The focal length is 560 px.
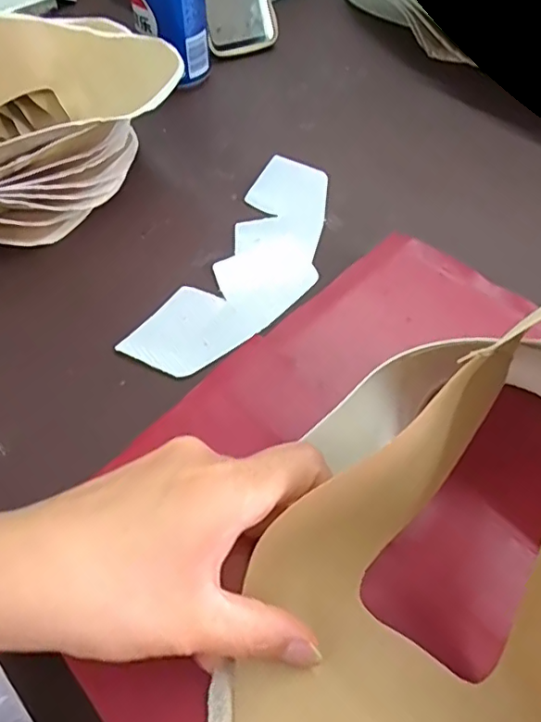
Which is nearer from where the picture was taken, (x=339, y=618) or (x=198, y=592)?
(x=198, y=592)

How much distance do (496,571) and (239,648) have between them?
0.12 m

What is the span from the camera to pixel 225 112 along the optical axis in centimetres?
49.6

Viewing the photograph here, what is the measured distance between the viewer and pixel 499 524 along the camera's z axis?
0.27 m

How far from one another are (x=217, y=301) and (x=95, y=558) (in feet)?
0.71

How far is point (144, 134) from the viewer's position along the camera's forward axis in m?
0.47

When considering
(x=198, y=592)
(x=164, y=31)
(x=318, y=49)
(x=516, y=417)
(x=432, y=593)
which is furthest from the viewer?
(x=318, y=49)

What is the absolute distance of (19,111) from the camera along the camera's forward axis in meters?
0.42

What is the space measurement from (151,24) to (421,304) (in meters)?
0.36

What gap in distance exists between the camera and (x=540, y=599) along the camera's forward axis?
0.709 ft

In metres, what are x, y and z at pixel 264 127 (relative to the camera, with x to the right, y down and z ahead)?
(-0.005, -0.208, 0.482)

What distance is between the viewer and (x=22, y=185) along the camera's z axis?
376mm

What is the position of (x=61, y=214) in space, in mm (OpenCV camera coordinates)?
(-154, -108, 399)

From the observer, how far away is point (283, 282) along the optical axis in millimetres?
379

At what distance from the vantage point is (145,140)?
466 millimetres

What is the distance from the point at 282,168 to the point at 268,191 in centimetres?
3.1

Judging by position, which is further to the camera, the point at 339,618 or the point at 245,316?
the point at 245,316

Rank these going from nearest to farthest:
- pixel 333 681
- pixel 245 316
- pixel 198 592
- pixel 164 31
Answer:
pixel 198 592 < pixel 333 681 < pixel 245 316 < pixel 164 31

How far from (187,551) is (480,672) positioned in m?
0.13

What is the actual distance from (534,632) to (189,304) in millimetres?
253

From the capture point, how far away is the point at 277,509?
21.2 centimetres

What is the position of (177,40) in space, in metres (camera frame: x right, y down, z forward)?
(-0.084, -0.289, 0.478)

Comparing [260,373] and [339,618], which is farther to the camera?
[260,373]
